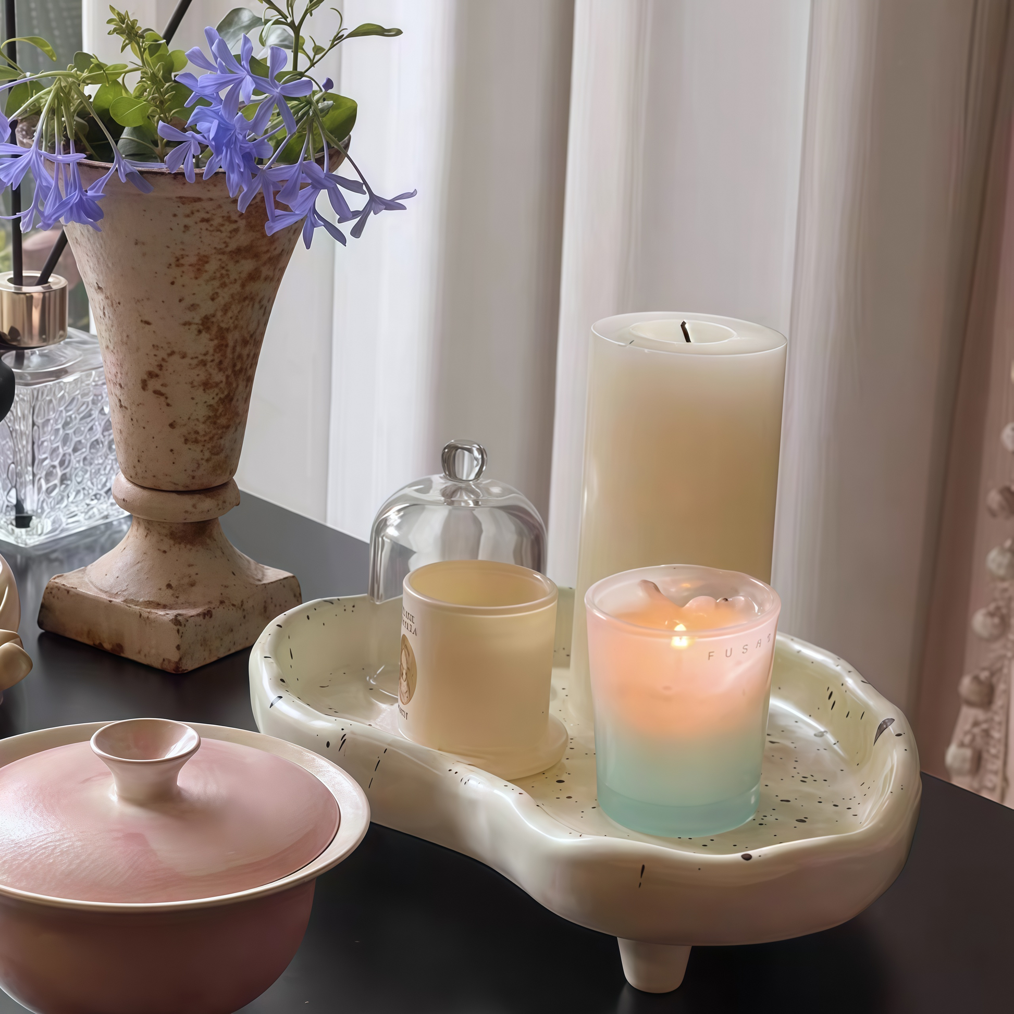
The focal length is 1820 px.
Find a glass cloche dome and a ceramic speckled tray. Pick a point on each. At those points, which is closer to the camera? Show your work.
Glass cloche dome: at (452, 521), depth ~ 93.2 cm
Ceramic speckled tray: at (565, 827), depth ~ 67.4 cm
Compare the depths: 67.4 < 93.2
Closer to the camera: ceramic speckled tray
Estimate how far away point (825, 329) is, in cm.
123.0
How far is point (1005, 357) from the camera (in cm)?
122.2
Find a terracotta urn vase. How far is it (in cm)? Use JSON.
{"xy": [176, 418], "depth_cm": 91.4}
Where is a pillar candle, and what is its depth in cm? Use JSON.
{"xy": [677, 452], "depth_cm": 77.9}
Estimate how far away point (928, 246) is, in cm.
119.3
